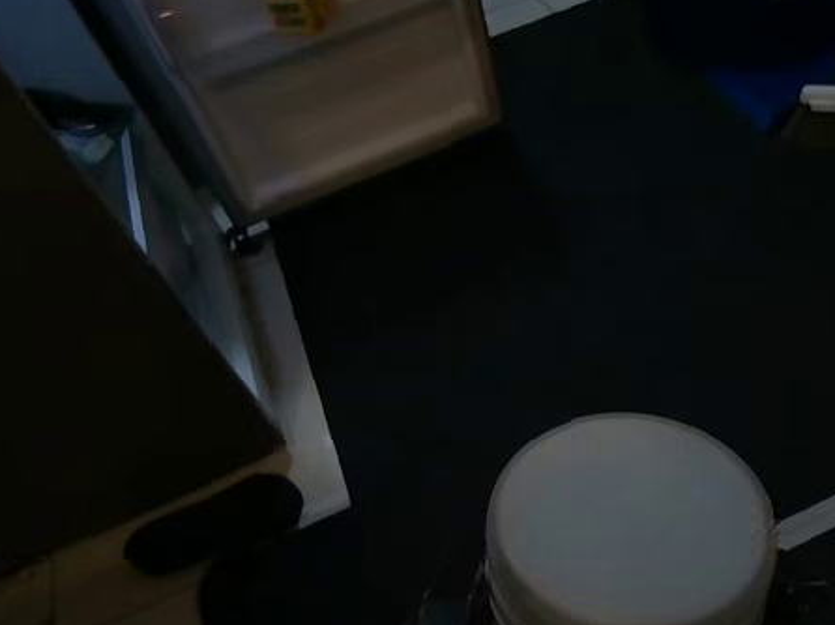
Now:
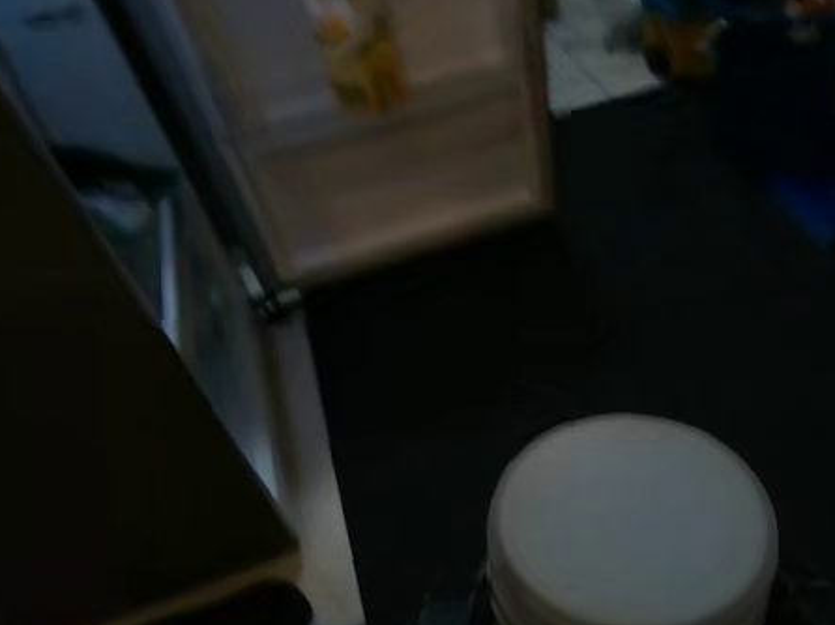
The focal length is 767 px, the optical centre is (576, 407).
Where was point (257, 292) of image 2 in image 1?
[228, 228]
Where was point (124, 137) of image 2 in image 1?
[75, 75]
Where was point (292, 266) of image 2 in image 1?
[256, 196]
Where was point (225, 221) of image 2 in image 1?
[185, 155]
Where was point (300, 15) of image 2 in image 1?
out of view
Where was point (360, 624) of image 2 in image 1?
[345, 504]
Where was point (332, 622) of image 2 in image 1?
[320, 504]
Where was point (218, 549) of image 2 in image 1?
[209, 447]
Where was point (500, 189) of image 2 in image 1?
[447, 105]
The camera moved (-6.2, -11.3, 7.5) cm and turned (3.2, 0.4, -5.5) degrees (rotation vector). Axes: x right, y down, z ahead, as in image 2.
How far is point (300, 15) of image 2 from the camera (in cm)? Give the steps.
Same point in image 1: out of view, so can't triangulate
Depth ≈ 101.5 cm
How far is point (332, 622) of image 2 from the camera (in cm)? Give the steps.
Same point in image 1: (320, 504)
Lens distortion: small
With the camera's turn undone = (320, 504) rotated by (-3.2, -0.4, 5.5) degrees = (302, 522)
Shift in y = 522 − 622 = -100 px
Pixels from centre = 522 − 407 = 115 px
Depth = (focal length × move down − pixels from centre × move ahead) ÷ shift = (767 × (-11.3) − 115 × 7.5) ÷ (-100) = (-8667.1 − 862.5) ÷ (-100) = -9529.6 ÷ (-100) = 95.3 cm
